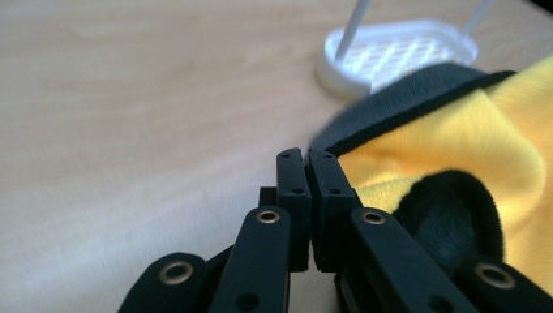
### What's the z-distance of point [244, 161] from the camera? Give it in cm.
17.9 centimeters

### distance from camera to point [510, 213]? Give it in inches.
6.5 inches

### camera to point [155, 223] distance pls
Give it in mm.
147 millimeters

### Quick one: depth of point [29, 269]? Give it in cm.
12.6 centimeters

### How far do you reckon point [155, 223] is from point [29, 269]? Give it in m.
0.054 meters

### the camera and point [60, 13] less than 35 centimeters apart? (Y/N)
Y

